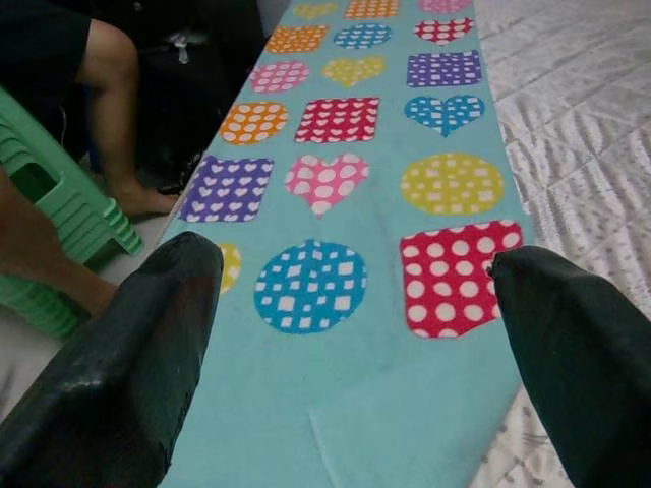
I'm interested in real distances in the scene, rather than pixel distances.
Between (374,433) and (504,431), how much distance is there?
0.10m

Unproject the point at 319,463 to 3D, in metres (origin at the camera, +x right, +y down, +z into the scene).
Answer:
(-0.005, 0.177, 0.330)

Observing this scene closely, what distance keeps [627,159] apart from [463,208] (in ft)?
0.77

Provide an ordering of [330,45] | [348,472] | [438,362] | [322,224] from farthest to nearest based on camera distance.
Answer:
[330,45]
[322,224]
[438,362]
[348,472]

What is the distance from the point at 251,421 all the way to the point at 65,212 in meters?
0.80

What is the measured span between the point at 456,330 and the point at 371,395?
0.10 meters

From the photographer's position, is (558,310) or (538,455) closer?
(558,310)

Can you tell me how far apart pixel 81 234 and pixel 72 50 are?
40.0 cm

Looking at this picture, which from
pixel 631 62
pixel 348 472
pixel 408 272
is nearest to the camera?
pixel 348 472

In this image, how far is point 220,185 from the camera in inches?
24.27

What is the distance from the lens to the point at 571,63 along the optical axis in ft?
2.42

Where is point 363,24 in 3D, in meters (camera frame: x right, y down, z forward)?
(0.088, -0.503, 0.966)

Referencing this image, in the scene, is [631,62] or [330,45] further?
[330,45]

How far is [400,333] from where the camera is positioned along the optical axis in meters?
0.40

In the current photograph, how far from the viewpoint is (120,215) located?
1.05m

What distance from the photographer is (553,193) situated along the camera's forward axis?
516 mm

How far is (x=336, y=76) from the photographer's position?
0.81 metres

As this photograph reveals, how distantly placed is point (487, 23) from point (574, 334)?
1.01 m

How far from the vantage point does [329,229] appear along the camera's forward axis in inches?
20.61

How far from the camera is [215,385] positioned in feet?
1.29

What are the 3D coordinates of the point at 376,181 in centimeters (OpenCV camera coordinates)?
(7.0, -8.2, 57.6)

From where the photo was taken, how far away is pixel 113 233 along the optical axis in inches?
40.97

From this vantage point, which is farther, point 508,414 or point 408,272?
point 408,272
